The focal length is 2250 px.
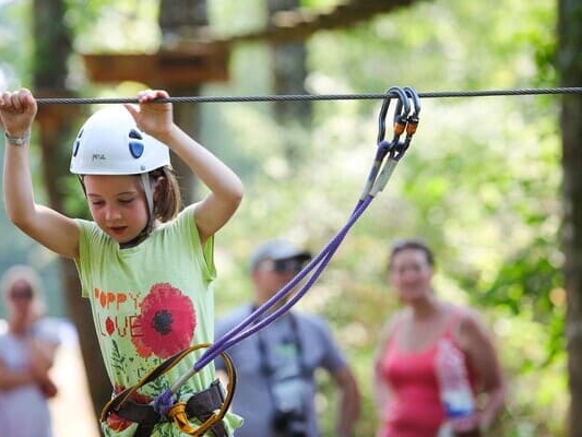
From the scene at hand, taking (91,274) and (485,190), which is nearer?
(91,274)

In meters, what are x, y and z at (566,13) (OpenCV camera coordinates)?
(1.46, -1.09, 11.95)

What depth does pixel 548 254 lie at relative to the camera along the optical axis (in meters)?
14.2

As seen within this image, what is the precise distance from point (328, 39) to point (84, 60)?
2618 cm

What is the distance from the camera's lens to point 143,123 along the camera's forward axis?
5.94 meters

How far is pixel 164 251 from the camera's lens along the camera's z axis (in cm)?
624

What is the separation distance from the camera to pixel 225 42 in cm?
1579

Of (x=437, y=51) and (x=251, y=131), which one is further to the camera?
(x=437, y=51)

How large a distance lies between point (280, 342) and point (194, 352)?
451 centimetres

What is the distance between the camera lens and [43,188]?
18.5 meters

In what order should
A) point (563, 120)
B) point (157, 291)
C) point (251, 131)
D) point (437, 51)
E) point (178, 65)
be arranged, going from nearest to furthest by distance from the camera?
point (157, 291), point (563, 120), point (178, 65), point (251, 131), point (437, 51)

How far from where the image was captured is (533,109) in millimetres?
17864

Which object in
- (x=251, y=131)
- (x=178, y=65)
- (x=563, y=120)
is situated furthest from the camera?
(x=251, y=131)

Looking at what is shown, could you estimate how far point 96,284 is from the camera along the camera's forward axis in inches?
248

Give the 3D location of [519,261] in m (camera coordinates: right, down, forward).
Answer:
(1.38, 0.26, 13.66)

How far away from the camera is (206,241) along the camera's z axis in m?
6.35

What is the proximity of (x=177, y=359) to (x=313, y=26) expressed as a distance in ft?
32.4

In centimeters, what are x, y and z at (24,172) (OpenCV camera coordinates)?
(-72, -13, 610)

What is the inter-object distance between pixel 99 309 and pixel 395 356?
4689mm

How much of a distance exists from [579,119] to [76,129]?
7.20m

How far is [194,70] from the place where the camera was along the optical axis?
15862mm

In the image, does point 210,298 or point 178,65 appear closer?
point 210,298

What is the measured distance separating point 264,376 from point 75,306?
779 centimetres
